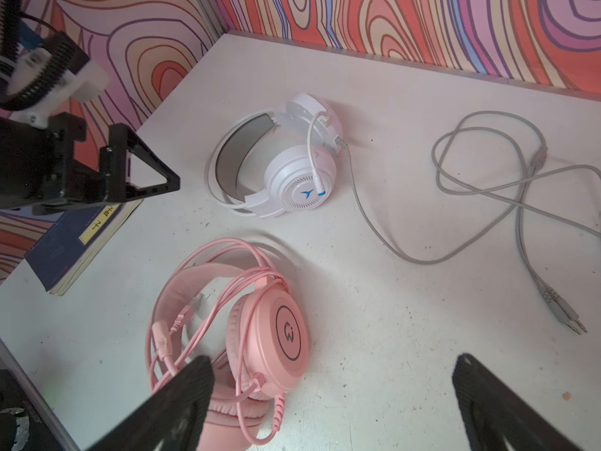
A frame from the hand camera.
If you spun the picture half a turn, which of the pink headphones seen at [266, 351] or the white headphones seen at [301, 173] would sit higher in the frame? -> the pink headphones
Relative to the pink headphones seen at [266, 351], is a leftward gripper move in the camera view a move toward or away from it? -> toward
